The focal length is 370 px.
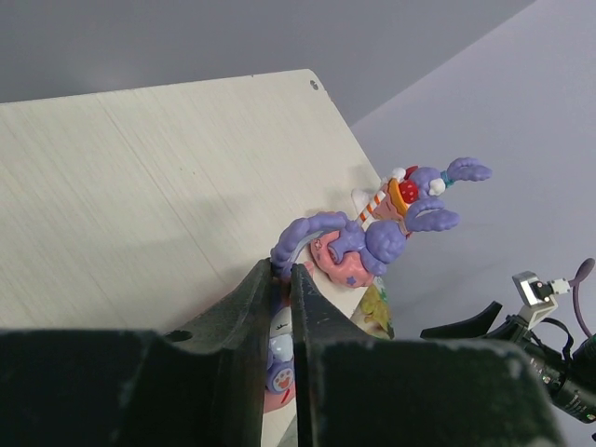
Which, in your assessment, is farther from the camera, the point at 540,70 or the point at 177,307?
the point at 540,70

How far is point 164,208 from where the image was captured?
0.188 meters

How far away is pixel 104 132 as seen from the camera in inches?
7.07

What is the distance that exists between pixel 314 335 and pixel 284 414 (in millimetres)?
138

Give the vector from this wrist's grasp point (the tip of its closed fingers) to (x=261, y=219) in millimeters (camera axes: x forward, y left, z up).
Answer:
(90, 17, 22)

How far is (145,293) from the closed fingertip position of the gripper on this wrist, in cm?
6.4

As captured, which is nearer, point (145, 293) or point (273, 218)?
point (145, 293)

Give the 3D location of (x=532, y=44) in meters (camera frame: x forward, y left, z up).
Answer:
(0.695, -0.454, 0.350)

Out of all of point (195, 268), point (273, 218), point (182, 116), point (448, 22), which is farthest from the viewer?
point (448, 22)

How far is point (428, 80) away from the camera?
81.2 cm

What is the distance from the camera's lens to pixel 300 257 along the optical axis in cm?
25.0

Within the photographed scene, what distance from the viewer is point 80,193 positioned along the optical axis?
0.159 meters

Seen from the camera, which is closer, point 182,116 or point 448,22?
point 182,116

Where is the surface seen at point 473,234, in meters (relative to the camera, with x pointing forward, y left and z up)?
(0.817, -0.398, -0.019)

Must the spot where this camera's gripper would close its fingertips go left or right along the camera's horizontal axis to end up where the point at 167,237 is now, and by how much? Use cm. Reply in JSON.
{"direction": "left", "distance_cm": 5.9}

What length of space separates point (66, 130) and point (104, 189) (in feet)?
0.103

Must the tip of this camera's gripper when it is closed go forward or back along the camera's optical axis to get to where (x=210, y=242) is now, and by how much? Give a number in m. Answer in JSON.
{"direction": "forward", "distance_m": 0.052}

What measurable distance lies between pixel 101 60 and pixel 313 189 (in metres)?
0.305

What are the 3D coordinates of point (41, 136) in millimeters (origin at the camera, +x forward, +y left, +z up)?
(157, 111, 39)

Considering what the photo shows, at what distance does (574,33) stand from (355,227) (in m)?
0.708

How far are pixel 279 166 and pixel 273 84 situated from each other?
91 mm

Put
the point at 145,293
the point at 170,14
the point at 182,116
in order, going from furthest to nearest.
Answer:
the point at 170,14
the point at 182,116
the point at 145,293

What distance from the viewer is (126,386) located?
40mm

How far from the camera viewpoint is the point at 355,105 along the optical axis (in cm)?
83.0

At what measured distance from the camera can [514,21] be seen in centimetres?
70.5

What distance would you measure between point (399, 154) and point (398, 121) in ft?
0.252

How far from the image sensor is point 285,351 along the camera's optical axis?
15.1cm
